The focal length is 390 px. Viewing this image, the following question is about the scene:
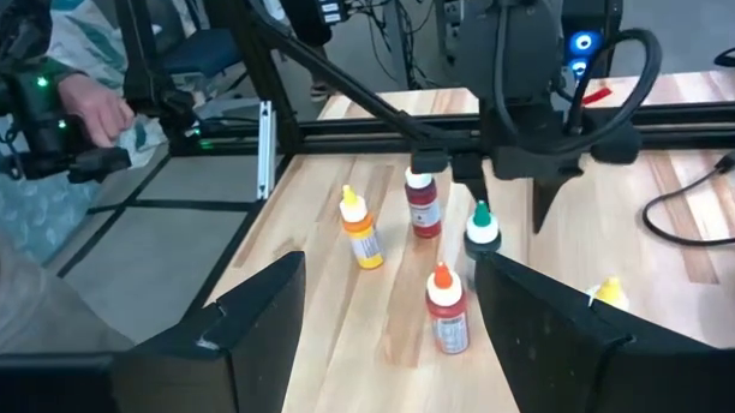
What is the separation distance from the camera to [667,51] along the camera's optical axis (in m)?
2.154

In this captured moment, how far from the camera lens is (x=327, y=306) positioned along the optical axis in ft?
1.453

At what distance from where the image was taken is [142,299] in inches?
65.83

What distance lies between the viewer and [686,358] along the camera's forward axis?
4.6 centimetres

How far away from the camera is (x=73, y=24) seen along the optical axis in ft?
7.092

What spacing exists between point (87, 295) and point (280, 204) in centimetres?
169.8

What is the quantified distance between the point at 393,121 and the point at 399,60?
120.5cm

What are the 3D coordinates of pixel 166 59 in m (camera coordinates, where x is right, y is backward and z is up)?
(-1.196, -2.286, 0.875)

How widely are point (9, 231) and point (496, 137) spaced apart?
2416mm

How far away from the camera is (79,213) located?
2.165 metres

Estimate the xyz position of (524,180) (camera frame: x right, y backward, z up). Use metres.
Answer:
(0.206, -0.514, 0.034)

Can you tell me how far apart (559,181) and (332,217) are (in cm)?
30.1

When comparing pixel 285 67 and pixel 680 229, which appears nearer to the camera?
pixel 680 229

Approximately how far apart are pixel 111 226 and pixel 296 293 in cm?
246.3

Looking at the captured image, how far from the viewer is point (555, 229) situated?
1.474ft

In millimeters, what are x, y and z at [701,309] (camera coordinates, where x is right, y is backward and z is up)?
(302, -352, -93)

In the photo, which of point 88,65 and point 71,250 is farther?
point 88,65

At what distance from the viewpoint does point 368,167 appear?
1.995 ft

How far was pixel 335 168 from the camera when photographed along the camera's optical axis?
0.626 metres

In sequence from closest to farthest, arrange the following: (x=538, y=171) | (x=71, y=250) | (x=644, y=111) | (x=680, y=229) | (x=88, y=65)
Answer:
(x=538, y=171) < (x=680, y=229) < (x=644, y=111) < (x=71, y=250) < (x=88, y=65)

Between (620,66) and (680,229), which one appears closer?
(680,229)

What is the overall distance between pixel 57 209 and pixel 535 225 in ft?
8.154

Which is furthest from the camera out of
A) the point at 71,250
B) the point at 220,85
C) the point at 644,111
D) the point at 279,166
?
the point at 220,85
